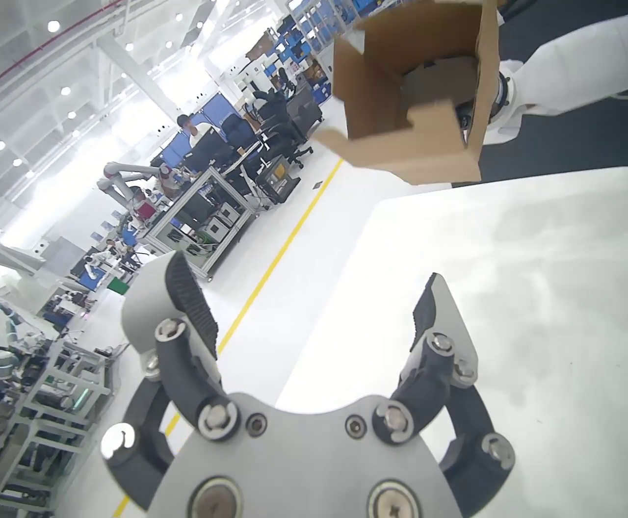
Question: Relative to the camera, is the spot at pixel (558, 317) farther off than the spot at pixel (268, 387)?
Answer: no

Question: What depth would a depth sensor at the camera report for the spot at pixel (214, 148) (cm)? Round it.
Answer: Somewhere near 291 centimeters.

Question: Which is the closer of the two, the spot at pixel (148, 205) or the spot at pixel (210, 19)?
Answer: The spot at pixel (148, 205) is in front.

